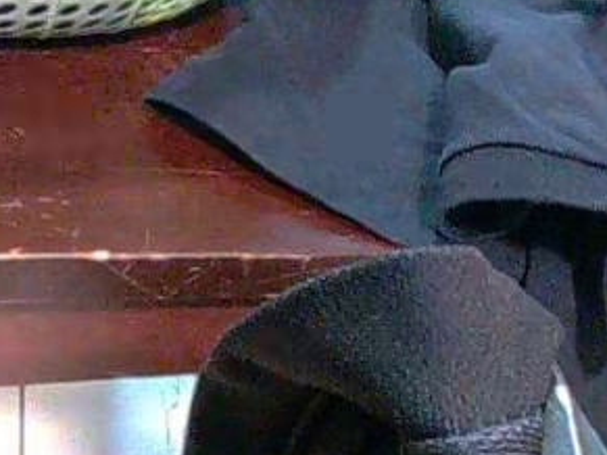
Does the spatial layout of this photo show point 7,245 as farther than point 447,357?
Yes

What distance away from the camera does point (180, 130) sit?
297 millimetres

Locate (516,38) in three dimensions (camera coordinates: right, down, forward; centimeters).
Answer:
(7.8, -6.9, 30.4)

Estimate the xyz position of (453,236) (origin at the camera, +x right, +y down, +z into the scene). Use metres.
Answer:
(0.048, 0.003, 0.267)

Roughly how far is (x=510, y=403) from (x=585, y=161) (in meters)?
0.19

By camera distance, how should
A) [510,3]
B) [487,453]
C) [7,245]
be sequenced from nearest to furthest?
[487,453] < [7,245] < [510,3]

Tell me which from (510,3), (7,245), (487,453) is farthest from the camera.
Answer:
(510,3)

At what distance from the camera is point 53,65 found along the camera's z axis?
31.1 centimetres

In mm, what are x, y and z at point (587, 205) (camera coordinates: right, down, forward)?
(82, -6, 237)

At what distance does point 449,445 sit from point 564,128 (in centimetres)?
20.9

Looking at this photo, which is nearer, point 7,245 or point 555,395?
point 555,395

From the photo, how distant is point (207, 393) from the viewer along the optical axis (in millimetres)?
98

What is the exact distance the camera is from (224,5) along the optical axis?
37.3cm

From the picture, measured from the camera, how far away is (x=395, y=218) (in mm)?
272

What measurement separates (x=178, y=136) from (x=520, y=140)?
0.12 m

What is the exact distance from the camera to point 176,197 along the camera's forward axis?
0.882 ft

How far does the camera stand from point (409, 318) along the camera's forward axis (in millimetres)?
75

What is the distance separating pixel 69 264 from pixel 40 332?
32mm

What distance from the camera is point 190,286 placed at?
25.9cm

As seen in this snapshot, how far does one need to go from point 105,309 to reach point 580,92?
169mm

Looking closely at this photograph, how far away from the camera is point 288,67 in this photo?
0.32m

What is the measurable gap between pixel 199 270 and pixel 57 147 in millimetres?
63

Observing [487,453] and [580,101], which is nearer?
[487,453]
